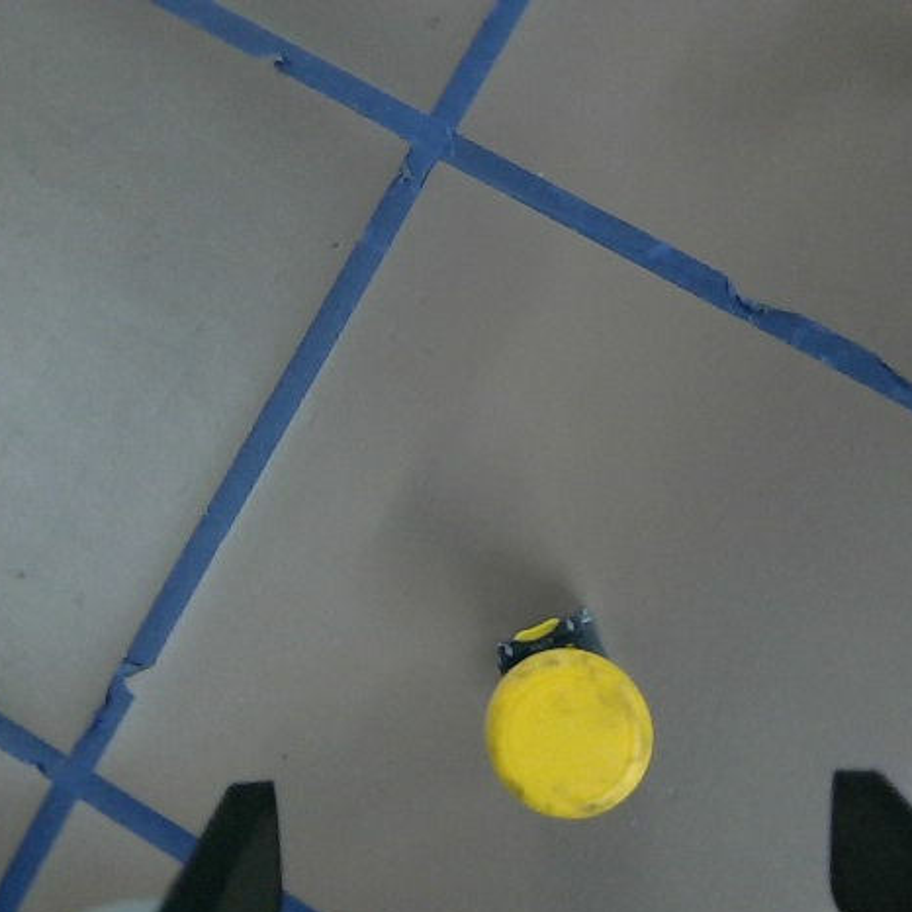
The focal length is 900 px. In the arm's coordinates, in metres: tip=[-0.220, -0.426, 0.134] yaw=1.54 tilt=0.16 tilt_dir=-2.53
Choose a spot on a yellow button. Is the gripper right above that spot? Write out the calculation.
Yellow button: pixel (566, 715)
Where the gripper would land: (556, 721)
Offset right in the image ≈ 0.003 m
Offset up in the image ≈ 0.001 m
Image right, in the arm's axes = (cos(yaw), sin(yaw)) = (cos(1.54), sin(1.54)) = (0.031, 1.000)
Image up, in the arm's axes = (-sin(yaw), cos(yaw)) = (-1.000, 0.031)
Move = offset right · image right + offset up · image up = 0.003 · (0.031, 1.000) + 0.001 · (-1.000, 0.031) = (-0.001, 0.003) m
New position = tip + move = (-0.220, -0.426) + (-0.001, 0.003) = (-0.221, -0.423) m
Length of the move = √((-0.001)² + 0.003²) = 0.003 m
Lined up (within 0.02 m)? 0.003 < 0.02, so yes
